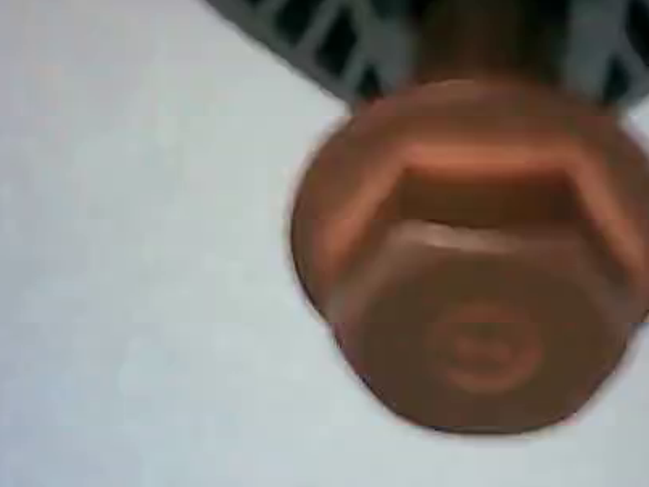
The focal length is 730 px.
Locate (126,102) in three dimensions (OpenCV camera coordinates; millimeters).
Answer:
(-75, -53, 276)

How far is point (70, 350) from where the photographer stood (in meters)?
0.273

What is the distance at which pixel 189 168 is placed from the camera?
0.274 m

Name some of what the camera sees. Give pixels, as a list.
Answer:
- bolt [482, 263]

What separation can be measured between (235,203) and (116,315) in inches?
2.42

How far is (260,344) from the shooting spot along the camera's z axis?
27.1 cm

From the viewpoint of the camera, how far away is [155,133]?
275 millimetres

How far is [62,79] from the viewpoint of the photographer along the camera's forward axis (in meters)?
0.276

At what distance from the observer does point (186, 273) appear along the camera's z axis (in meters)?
0.273

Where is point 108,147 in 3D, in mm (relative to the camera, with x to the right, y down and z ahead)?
(-81, -36, 275)

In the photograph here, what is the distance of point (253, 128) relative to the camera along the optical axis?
0.274 metres

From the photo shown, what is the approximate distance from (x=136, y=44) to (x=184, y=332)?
110 millimetres

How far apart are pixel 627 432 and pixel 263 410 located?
0.433ft

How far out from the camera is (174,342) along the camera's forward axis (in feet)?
0.892

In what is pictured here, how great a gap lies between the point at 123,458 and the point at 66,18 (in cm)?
16.7
